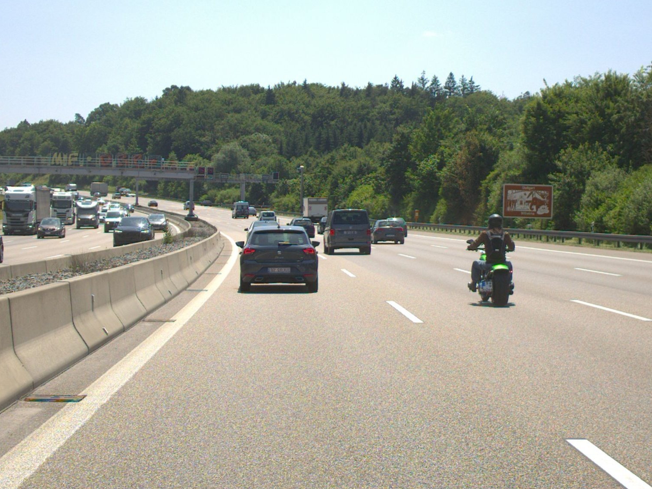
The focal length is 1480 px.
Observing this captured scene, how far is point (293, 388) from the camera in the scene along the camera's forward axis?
13336 mm

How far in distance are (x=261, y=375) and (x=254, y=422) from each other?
3441 millimetres

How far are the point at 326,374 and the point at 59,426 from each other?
13.7 ft

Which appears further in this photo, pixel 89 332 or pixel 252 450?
pixel 89 332

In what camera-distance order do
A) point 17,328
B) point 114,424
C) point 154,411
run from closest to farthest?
1. point 114,424
2. point 154,411
3. point 17,328

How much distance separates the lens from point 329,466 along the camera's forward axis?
9.10m

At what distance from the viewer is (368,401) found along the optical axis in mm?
12480

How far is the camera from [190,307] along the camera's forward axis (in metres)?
25.2

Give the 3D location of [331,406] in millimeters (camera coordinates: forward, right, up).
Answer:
(12155, 48, -1322)

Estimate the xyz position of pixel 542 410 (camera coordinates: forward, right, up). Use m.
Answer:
(11.88, 1.74, -1.32)

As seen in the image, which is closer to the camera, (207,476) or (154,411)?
(207,476)

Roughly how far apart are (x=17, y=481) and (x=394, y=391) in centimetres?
513

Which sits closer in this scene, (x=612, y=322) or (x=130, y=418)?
(x=130, y=418)

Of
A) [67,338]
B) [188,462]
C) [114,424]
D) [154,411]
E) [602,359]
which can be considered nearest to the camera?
[188,462]

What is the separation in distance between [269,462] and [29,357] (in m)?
4.40

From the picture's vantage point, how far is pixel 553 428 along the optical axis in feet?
35.5

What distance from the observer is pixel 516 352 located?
673 inches

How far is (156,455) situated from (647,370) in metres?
6.89

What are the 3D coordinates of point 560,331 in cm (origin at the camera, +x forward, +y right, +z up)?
(2016, 320, -118)

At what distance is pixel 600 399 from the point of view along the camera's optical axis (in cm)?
1265

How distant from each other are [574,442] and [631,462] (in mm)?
792

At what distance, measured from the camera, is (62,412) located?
11.6 metres

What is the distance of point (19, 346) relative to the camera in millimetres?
12703
